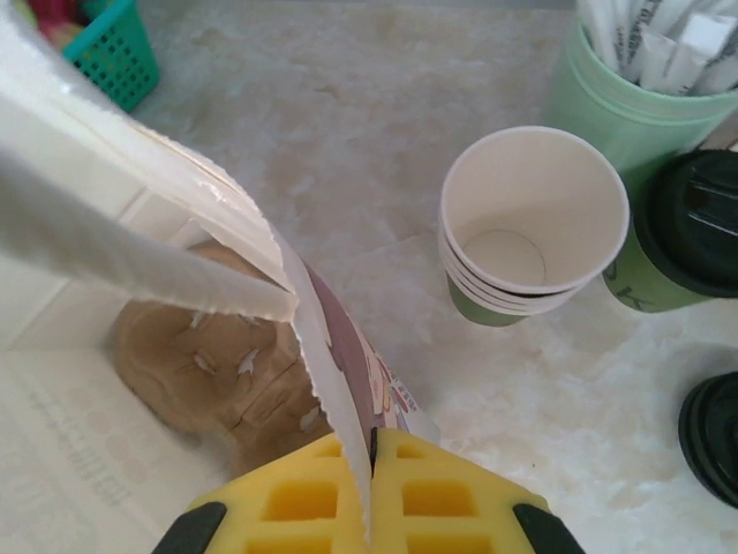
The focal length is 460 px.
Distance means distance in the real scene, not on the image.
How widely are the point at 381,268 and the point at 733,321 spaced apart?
0.273 metres

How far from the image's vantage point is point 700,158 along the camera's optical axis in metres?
0.255

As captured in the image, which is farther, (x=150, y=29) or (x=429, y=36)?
(x=150, y=29)

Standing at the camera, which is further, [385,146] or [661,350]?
[385,146]

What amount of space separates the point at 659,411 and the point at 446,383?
0.154 metres

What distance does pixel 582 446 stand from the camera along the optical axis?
327 millimetres

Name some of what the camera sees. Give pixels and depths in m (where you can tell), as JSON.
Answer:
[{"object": "white paper bag", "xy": [110, 144]}, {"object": "brown pulp tray", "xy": [206, 358]}, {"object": "takeout coffee", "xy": [680, 237], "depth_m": 0.241}, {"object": "loose black lid", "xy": [715, 439], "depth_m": 0.291}]

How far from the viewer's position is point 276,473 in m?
0.072

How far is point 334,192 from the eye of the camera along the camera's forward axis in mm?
412

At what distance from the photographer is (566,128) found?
0.970 feet

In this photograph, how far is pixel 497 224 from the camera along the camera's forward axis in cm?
31.4

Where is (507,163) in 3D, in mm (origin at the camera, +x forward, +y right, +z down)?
(244, 75, -64)

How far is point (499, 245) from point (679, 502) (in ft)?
0.708

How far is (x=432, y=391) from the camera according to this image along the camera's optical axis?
0.350 metres

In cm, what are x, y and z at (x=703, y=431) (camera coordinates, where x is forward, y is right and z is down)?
(29.2, 21.8, 9.7)

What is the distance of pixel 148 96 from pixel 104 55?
82 mm

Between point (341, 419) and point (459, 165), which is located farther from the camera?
point (459, 165)

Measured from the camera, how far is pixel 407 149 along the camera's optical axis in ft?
1.365
